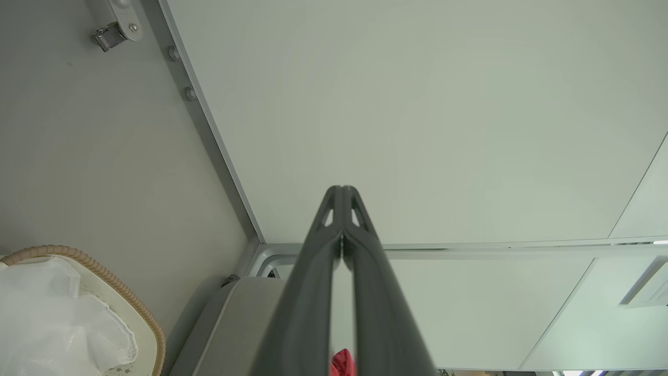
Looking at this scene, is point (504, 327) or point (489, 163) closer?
point (489, 163)

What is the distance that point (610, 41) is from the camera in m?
0.441

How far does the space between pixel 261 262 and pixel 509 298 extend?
93.7cm

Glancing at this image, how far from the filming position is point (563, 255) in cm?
77.2

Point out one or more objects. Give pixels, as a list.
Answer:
- red clothing [342,363]

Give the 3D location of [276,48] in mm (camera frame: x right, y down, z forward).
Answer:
(-133, -301, 573)

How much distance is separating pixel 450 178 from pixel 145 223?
73.8 cm

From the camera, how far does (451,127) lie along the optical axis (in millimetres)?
615

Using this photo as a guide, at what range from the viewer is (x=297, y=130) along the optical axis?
26.97 inches

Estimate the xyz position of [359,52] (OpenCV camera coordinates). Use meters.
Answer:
(0.053, -0.284, 0.558)

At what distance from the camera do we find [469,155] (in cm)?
64.7

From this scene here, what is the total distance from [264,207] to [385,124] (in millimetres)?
478

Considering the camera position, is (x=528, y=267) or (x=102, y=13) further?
(x=528, y=267)

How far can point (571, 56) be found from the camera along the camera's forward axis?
472mm

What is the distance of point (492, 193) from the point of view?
69.7 cm

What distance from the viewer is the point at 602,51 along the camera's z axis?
1.488 feet

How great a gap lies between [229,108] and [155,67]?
18.3 centimetres

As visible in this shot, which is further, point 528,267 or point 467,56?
point 528,267
